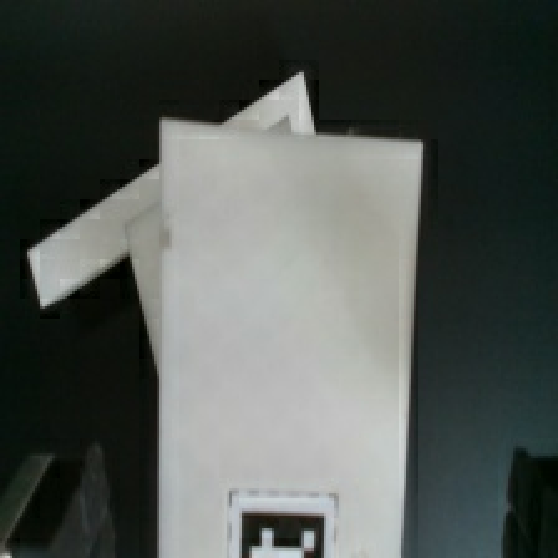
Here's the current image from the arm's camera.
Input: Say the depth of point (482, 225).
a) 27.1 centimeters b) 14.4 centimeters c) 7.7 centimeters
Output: a
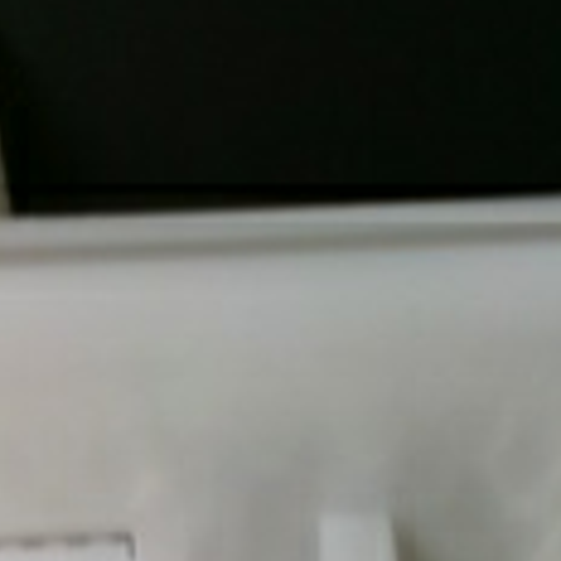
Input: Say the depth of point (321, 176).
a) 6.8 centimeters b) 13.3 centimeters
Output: b
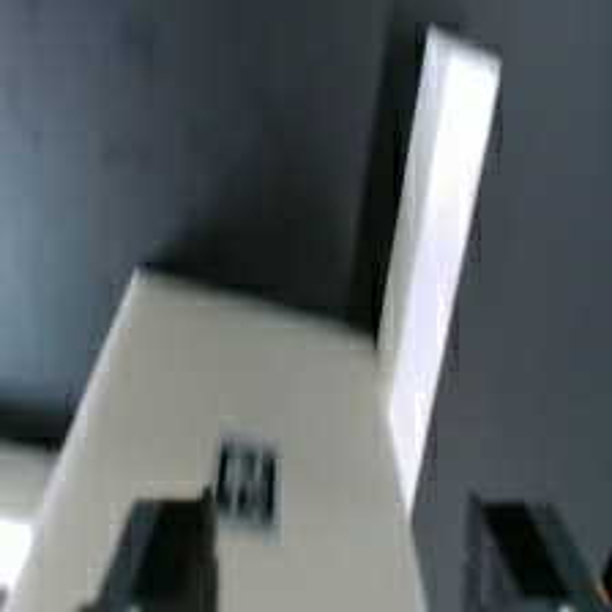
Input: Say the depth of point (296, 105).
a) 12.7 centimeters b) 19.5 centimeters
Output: b
